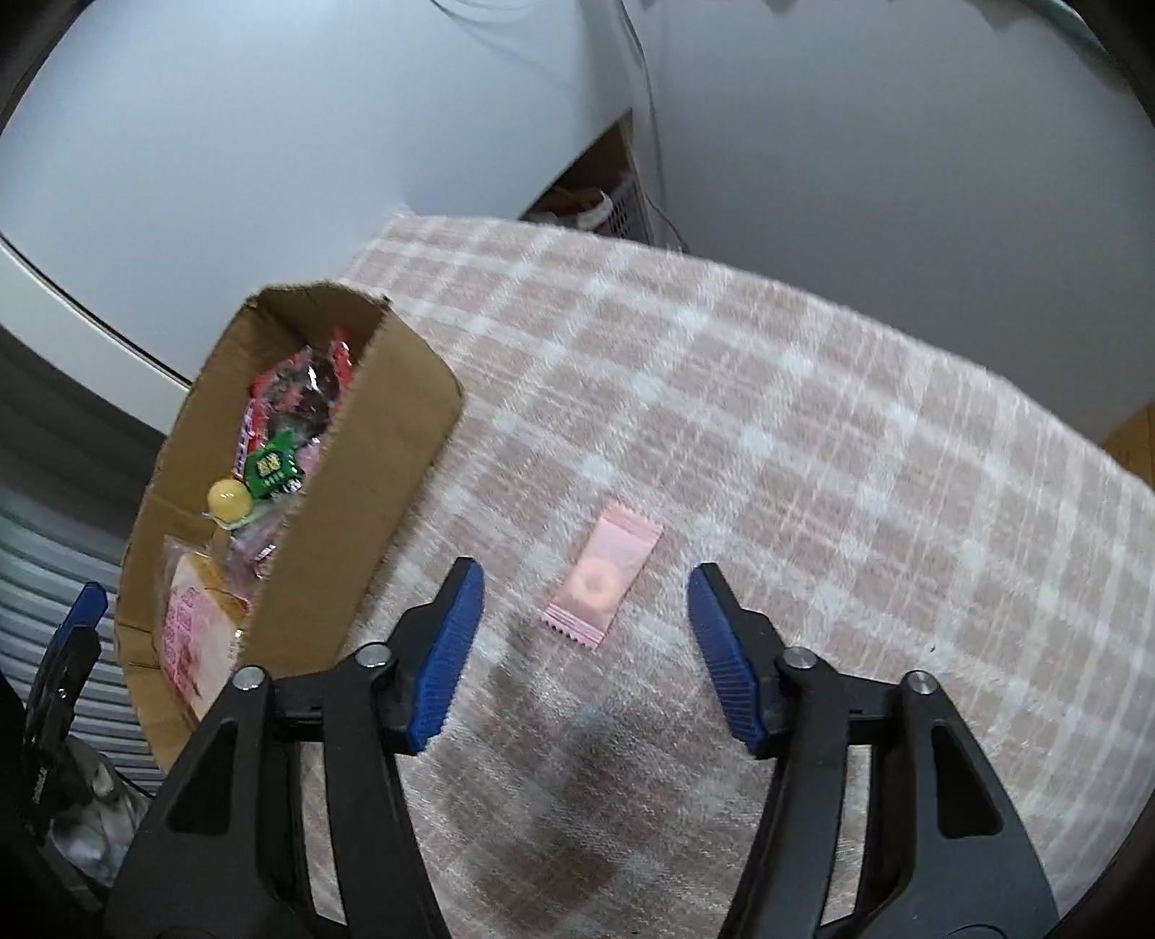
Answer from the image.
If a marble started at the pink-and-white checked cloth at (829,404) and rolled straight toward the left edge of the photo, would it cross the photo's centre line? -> Yes.
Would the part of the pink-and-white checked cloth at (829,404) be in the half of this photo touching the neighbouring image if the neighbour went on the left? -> No.
